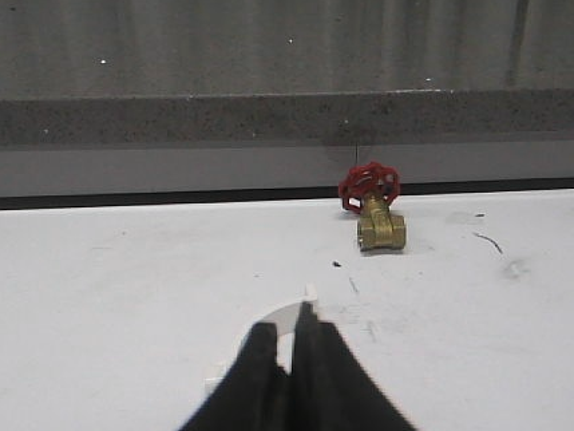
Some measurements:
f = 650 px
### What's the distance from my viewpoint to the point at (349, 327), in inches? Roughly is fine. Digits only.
16

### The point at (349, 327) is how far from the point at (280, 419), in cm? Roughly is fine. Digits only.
32

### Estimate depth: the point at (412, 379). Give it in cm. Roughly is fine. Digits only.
37

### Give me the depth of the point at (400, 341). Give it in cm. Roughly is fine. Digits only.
40

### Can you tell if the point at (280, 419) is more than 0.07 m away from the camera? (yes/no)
yes

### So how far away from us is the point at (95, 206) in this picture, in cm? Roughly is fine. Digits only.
58

